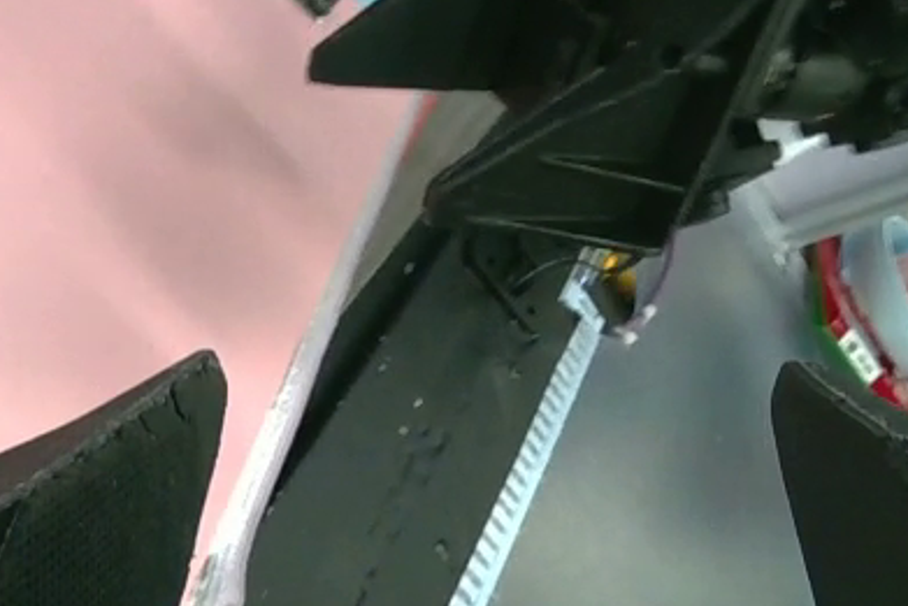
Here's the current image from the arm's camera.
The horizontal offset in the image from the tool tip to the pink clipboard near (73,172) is 16.2 centimeters to the left.
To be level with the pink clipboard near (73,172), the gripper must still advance 15.6 centimeters.
